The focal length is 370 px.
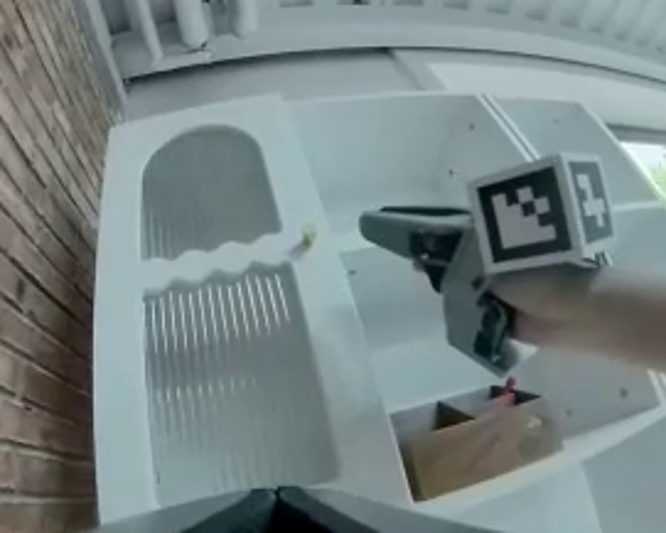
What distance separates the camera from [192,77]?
1247 millimetres

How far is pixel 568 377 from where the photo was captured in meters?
0.576

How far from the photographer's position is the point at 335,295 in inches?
16.29

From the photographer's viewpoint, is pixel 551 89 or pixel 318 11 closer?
pixel 318 11

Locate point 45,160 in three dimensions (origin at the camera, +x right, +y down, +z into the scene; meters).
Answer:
(-0.480, -0.197, 0.519)

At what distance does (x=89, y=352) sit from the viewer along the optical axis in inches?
22.06

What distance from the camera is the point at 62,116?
60.9cm

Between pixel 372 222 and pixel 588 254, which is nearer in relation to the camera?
pixel 588 254

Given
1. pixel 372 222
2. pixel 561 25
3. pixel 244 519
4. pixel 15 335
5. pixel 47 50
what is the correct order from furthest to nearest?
pixel 561 25 → pixel 47 50 → pixel 15 335 → pixel 372 222 → pixel 244 519

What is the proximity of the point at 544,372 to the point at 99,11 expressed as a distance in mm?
1495

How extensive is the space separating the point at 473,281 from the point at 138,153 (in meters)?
0.505

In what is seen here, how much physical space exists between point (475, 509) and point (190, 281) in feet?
1.811

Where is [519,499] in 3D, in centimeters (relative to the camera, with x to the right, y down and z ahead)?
(32.3, 37.5, 52.2)

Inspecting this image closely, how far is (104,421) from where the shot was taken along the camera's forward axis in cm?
31.1

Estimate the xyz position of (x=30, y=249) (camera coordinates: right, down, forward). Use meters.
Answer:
(-0.434, -0.038, 0.437)

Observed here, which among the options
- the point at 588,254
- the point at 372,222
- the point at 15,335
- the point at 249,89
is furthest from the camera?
the point at 249,89

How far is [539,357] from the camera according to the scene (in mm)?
644

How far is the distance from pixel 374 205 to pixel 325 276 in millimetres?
446

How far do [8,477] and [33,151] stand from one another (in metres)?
0.489

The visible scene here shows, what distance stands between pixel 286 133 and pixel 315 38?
3.278 feet

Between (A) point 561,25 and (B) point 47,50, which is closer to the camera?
(B) point 47,50

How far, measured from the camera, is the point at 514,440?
15.45 inches

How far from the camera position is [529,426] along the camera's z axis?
1.324 ft
